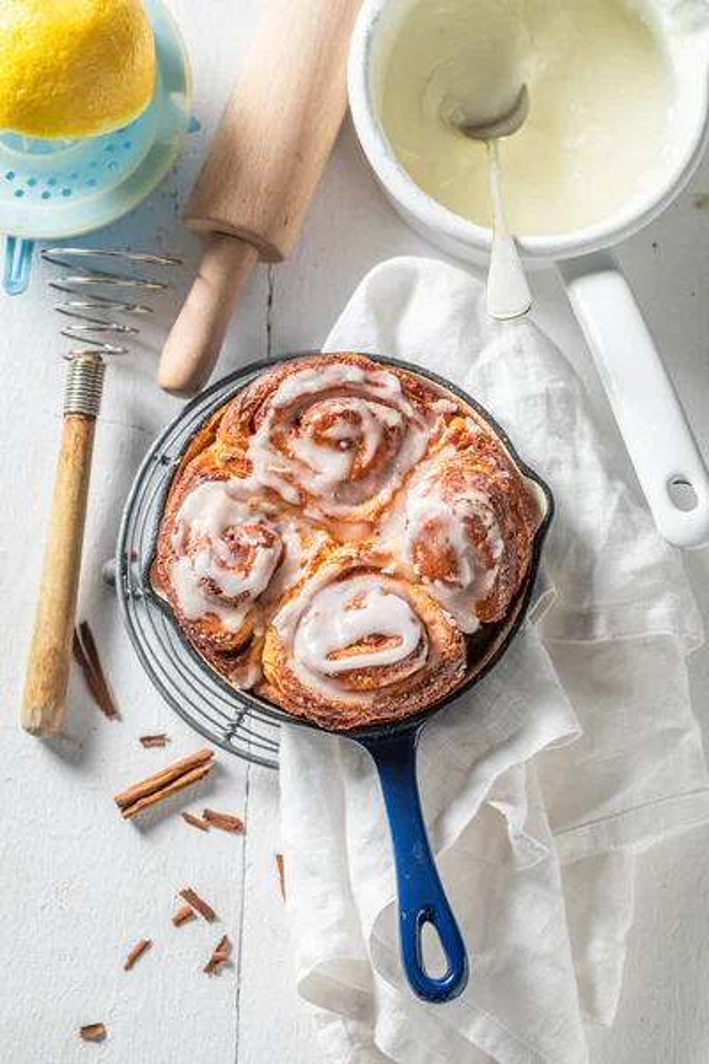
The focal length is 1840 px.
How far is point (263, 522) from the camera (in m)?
0.791
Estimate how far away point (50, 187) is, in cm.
88.7
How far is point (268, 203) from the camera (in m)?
0.870
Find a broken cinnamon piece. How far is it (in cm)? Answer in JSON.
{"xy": [165, 782], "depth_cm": 91.2}
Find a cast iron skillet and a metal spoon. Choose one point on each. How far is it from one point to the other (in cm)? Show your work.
Cast iron skillet: at (410, 729), depth ≈ 80.5 cm
Metal spoon: at (504, 245), depth ≈ 83.7 cm
Offset across the image ≈ 22.1 cm
Depth offset = 83.7 - 80.5 = 3.2 cm
Distance = √(offset across the image² + depth offset²) = √(22.1² + 3.2²) = 22.3 cm
